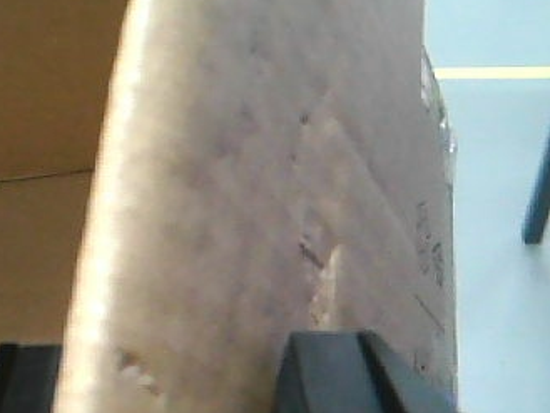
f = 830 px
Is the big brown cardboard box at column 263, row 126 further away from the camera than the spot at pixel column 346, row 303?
No
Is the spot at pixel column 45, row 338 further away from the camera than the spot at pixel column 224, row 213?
Yes
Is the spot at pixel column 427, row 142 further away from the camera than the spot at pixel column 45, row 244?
No
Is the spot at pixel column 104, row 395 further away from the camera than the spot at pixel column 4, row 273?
No
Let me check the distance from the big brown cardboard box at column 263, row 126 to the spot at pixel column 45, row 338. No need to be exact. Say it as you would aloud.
Three hundred ten millimetres
